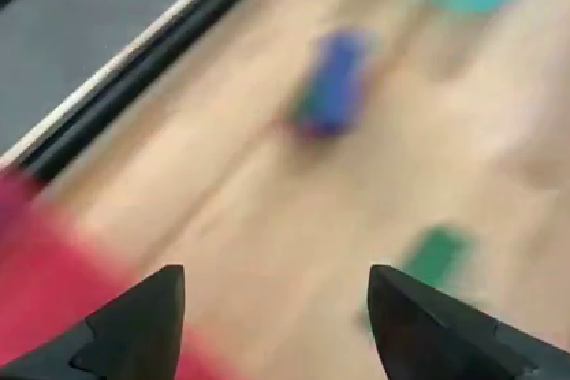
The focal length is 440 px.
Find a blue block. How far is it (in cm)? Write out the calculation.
Pixel: (330, 110)
Endpoints: (313, 76), (359, 88)
Span in the image = √((359 - 313)² + (88 - 76)²) = 48 px
Physical span ≈ 3.0 cm
Distance from the camera = focal length × physical span / span in the image = 440 × 3.0 / 48 = 27.5 cm
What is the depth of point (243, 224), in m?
0.284
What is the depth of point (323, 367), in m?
0.247
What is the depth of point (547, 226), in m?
0.278
